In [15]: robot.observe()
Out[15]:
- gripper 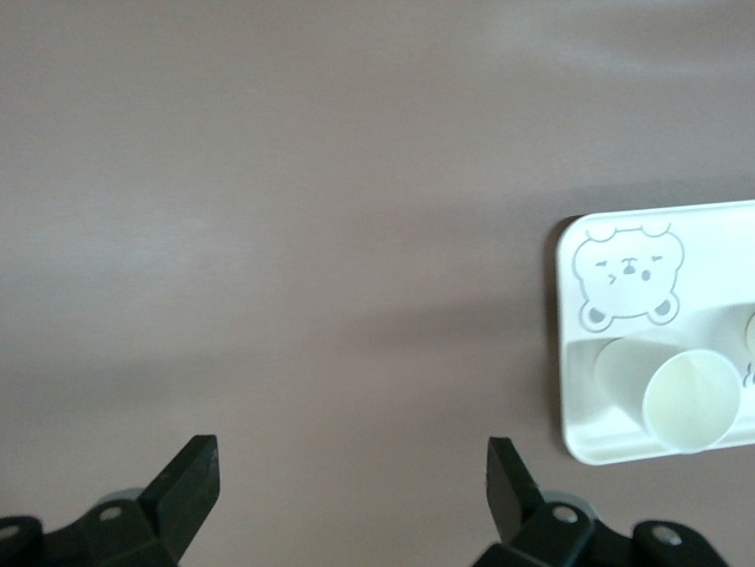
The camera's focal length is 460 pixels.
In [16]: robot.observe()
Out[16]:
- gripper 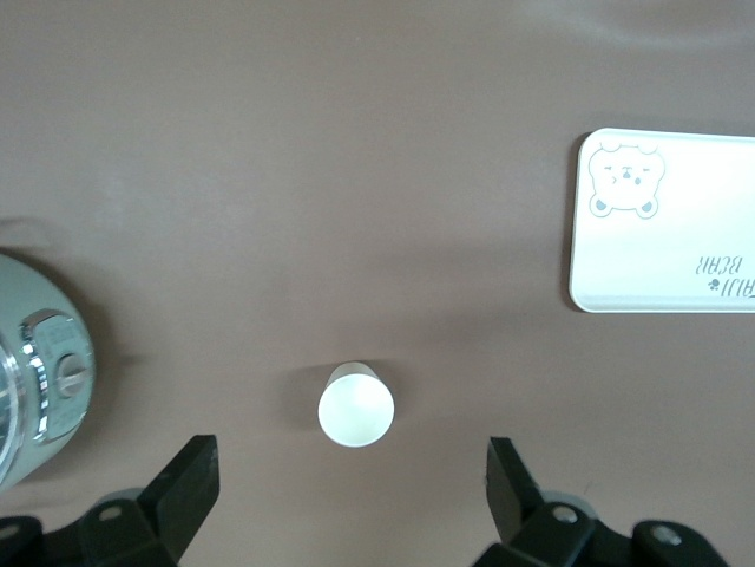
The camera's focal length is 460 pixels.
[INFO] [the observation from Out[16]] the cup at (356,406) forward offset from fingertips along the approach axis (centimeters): 28.8
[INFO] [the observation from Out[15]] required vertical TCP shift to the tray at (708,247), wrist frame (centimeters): 7.7 up
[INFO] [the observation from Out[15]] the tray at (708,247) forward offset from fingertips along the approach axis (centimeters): 24.1
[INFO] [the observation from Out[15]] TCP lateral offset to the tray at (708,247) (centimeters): 29.6 right
